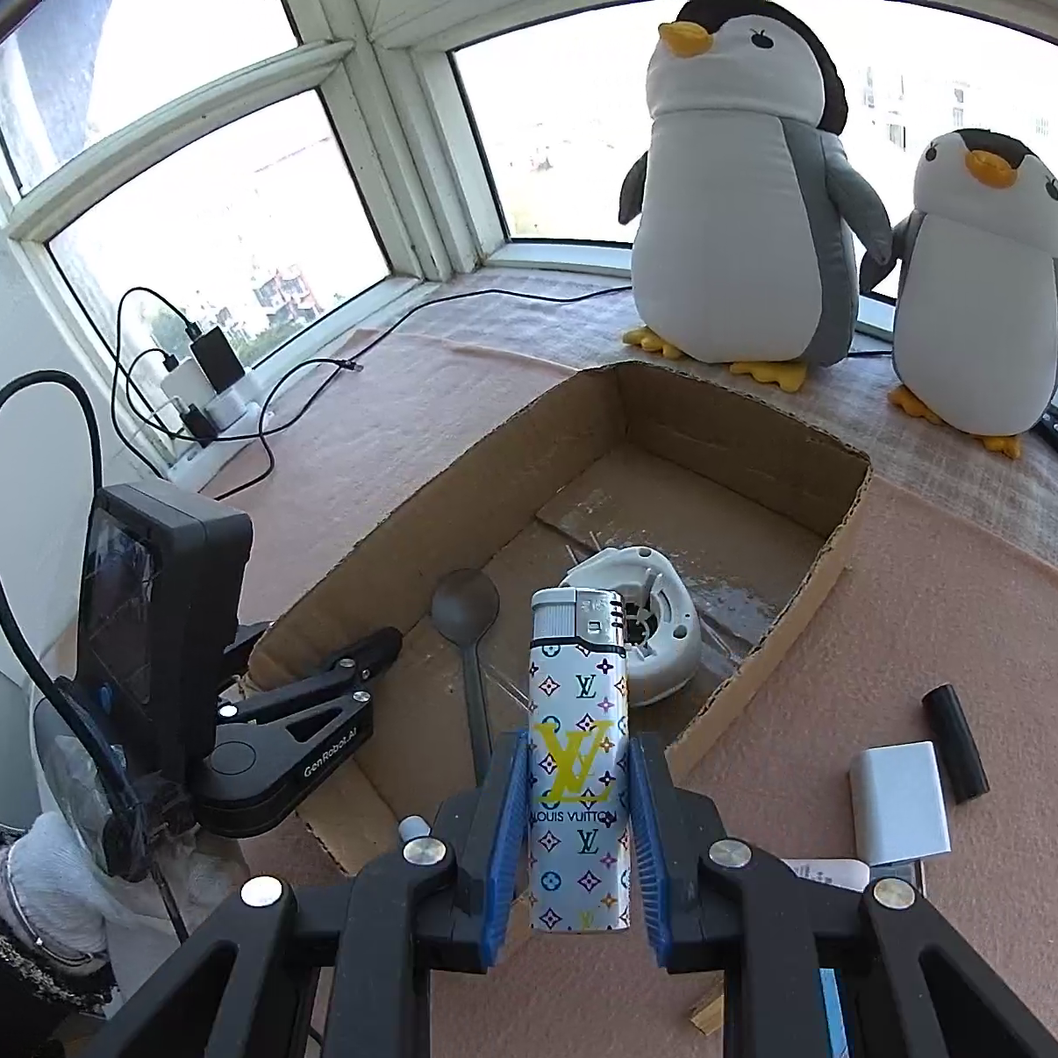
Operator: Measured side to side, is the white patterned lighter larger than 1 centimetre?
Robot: yes
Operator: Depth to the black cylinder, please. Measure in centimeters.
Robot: 18.0
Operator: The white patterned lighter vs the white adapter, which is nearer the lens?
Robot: white patterned lighter
